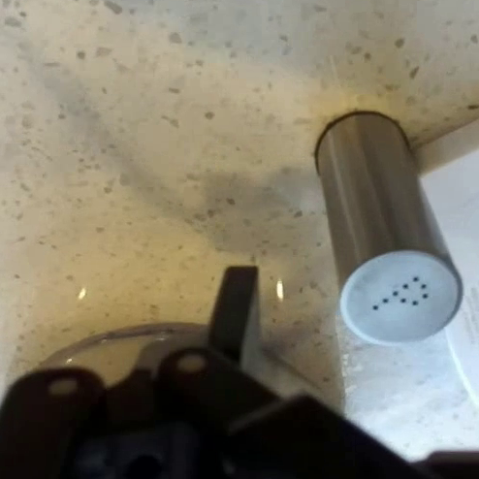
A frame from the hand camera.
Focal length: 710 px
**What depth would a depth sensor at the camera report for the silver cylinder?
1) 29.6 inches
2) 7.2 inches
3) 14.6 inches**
2) 7.2 inches

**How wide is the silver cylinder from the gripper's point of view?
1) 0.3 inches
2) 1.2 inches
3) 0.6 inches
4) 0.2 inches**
2) 1.2 inches

